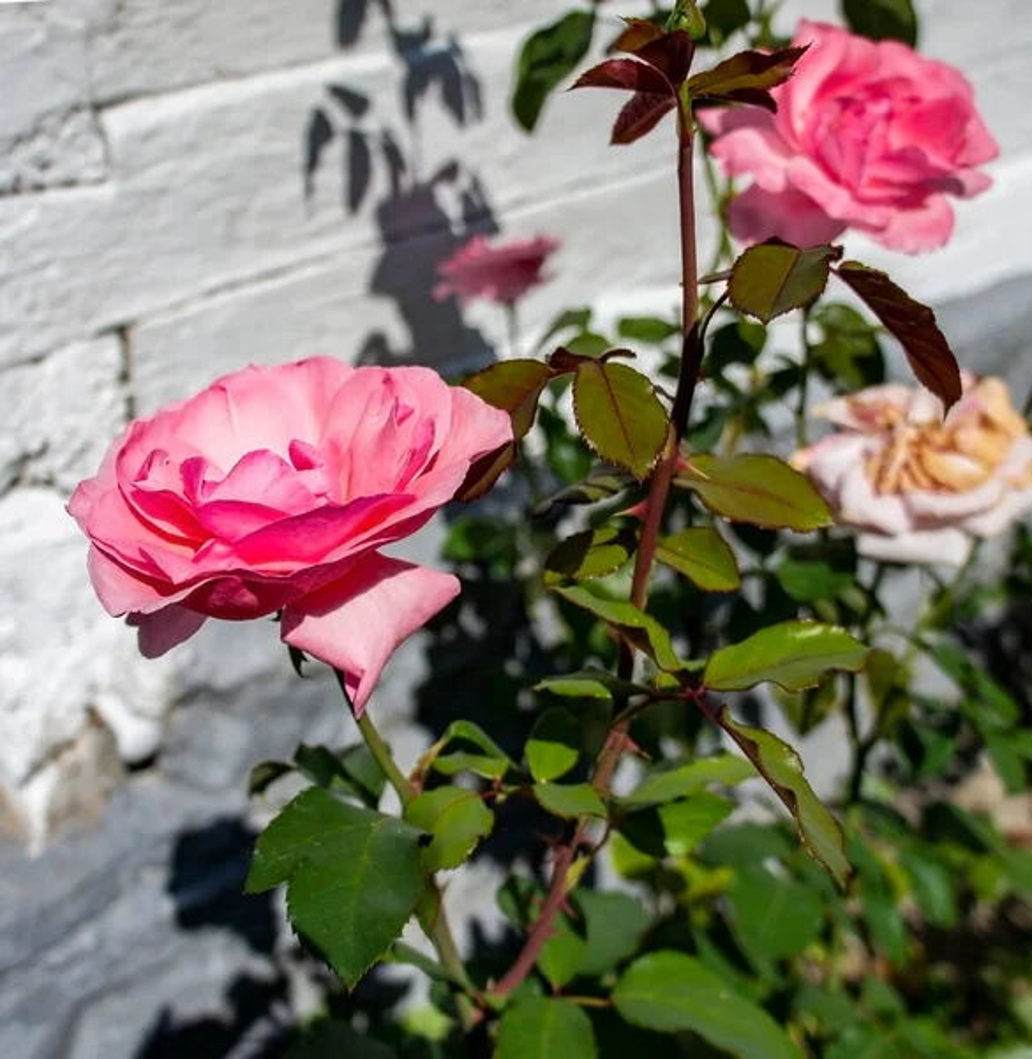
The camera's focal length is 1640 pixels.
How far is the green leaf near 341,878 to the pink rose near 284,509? Close to 0.096 m.
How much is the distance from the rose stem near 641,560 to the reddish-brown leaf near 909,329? About 0.091 m.
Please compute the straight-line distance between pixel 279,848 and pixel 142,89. ~0.334 m
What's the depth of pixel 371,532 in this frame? Roughly 0.362 m from the viewpoint.
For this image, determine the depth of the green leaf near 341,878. Roughly 0.400 m.
